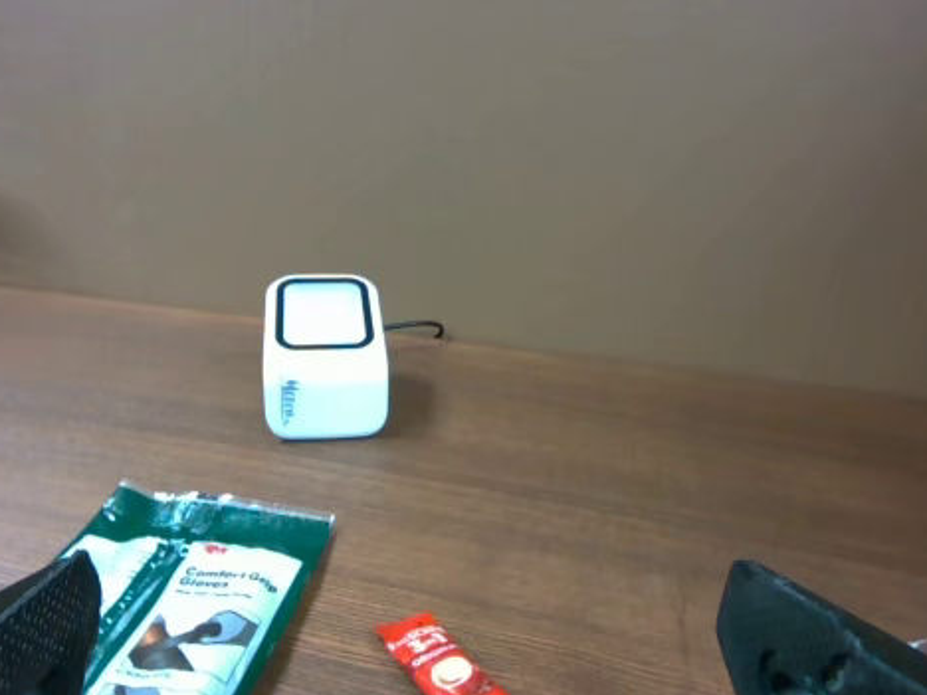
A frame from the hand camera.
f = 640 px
tool tip to the white cube barcode scanner, distance please
In millimetres, please.
Answer:
361mm
tool tip to the packet at (206, 557), distance please
In millimetres, please.
Answer:
272mm
tool tip to the red sachet, distance please
In millimetres, please.
Answer:
218mm
